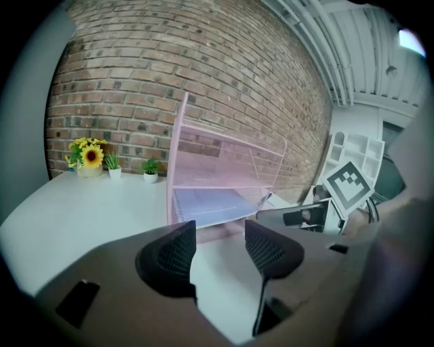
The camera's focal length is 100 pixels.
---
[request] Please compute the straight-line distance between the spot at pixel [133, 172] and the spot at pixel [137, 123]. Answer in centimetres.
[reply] 23.0 centimetres
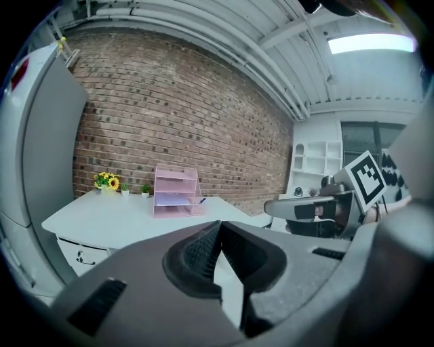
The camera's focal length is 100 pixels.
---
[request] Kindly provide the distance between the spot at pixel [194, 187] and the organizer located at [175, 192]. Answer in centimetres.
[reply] 11.8 centimetres
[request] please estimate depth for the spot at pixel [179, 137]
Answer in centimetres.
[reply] 86.0 centimetres
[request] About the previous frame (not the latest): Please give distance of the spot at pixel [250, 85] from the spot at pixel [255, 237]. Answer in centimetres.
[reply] 73.6 centimetres
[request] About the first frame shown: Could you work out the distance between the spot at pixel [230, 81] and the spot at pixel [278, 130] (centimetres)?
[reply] 52.1 centimetres
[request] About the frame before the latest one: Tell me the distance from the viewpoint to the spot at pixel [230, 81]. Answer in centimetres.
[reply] 44.5 centimetres
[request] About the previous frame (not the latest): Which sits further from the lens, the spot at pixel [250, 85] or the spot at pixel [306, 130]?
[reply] The spot at pixel [306, 130]
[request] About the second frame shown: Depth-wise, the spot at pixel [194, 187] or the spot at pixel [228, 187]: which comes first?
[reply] The spot at pixel [194, 187]
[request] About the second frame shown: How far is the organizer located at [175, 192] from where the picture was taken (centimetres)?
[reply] 52.6 centimetres
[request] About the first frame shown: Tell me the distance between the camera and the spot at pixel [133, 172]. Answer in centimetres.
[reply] 41.7 centimetres
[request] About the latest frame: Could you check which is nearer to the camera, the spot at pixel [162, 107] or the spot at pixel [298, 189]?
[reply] The spot at pixel [162, 107]
